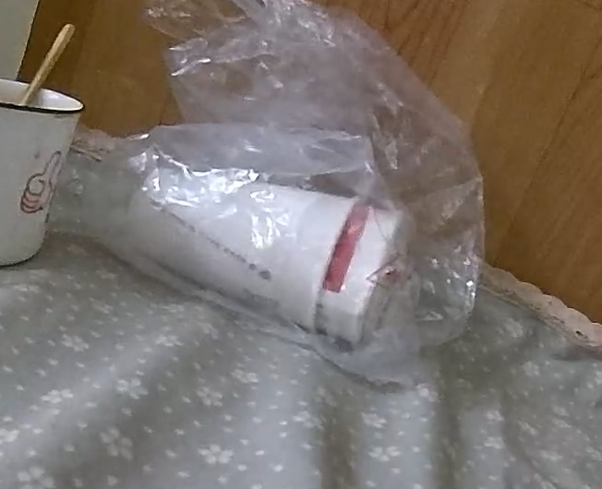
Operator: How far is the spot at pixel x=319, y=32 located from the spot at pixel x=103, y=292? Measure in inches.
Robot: 7.8
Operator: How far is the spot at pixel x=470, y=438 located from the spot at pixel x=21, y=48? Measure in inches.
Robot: 18.4
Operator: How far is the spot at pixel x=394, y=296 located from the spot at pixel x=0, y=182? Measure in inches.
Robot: 8.4
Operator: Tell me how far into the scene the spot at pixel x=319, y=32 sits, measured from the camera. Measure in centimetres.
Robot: 41.0
